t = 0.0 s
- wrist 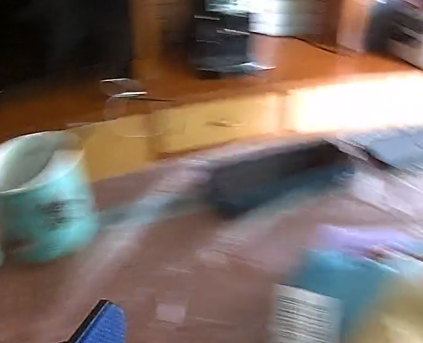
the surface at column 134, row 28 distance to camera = 120.6 cm
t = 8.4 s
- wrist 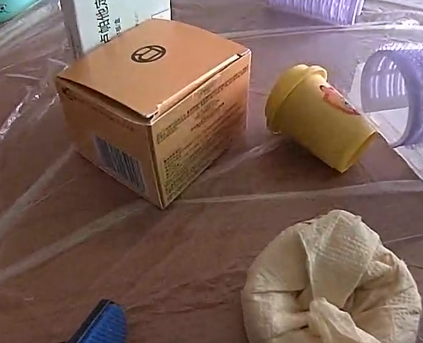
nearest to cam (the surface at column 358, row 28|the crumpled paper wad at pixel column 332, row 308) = the crumpled paper wad at pixel column 332, row 308
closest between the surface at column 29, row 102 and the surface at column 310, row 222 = the surface at column 310, row 222
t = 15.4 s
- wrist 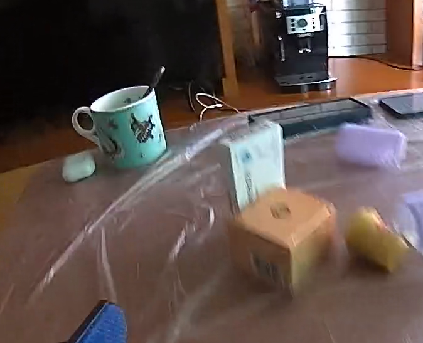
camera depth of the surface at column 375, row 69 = 156.3 cm
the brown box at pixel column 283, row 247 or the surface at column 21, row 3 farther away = the surface at column 21, row 3
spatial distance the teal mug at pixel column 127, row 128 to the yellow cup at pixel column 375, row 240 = 30.6 cm
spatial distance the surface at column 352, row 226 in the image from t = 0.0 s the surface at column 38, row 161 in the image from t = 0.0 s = 29.1 cm
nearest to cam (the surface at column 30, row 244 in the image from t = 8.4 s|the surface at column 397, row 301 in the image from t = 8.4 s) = the surface at column 397, row 301 in the image from t = 8.4 s
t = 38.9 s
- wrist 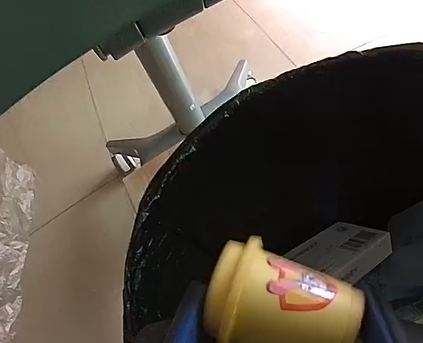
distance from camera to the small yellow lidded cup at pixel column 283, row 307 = 9.5 cm
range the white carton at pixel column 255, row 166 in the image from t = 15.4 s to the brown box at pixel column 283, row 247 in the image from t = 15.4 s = 7.1 cm
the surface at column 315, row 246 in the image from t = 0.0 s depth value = 31.1 cm
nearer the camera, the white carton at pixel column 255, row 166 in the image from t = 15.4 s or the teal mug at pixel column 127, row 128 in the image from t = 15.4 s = the white carton
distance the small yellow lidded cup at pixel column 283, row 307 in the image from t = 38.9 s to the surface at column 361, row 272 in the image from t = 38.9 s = 15.7 cm
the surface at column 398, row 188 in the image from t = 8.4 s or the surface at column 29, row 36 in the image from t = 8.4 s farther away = the surface at column 29, row 36 in the image from t = 8.4 s
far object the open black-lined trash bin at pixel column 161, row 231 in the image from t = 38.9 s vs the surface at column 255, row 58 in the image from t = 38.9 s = the surface at column 255, row 58 in the image from t = 38.9 s
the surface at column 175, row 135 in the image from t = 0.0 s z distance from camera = 126.1 cm
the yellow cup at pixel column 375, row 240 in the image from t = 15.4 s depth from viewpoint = 25.8 cm
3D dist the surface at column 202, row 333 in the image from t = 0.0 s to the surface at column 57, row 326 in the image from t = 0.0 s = 11.2 cm
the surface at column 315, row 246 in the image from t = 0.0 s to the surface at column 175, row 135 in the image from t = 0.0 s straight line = 98.8 cm
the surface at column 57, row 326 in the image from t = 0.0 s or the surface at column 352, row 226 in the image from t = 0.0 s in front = the surface at column 57, row 326 in the image from t = 0.0 s
